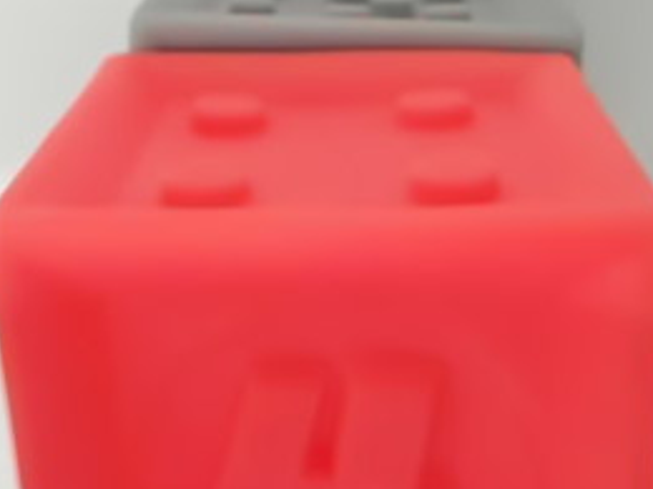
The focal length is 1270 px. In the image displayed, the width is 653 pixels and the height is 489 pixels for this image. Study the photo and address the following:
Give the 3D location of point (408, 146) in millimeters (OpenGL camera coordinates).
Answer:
(8, 9, -120)

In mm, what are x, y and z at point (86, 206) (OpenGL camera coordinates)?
(-19, 3, -104)

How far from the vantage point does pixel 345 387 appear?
0.107m

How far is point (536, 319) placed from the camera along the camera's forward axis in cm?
10.3

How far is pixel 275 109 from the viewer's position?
0.131m

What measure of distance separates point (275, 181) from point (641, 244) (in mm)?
32

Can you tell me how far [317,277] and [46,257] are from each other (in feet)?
0.070

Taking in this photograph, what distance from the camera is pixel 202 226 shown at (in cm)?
10.3

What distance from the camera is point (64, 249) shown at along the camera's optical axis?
0.101 metres

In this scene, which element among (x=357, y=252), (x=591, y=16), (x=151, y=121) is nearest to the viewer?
(x=357, y=252)

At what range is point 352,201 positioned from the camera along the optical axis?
10.6 cm

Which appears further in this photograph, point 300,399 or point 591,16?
point 591,16

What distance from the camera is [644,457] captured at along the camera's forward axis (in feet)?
0.352

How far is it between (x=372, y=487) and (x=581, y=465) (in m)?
0.018

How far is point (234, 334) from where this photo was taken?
10.5 cm

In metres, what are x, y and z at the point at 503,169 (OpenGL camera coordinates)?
(0.016, 0.007, -0.113)

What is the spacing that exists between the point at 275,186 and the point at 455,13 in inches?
2.45

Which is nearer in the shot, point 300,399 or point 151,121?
point 300,399

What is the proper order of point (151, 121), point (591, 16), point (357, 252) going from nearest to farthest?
point (357, 252) < point (151, 121) < point (591, 16)

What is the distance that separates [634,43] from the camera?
0.201 metres

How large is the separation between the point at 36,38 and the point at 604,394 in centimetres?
13.0
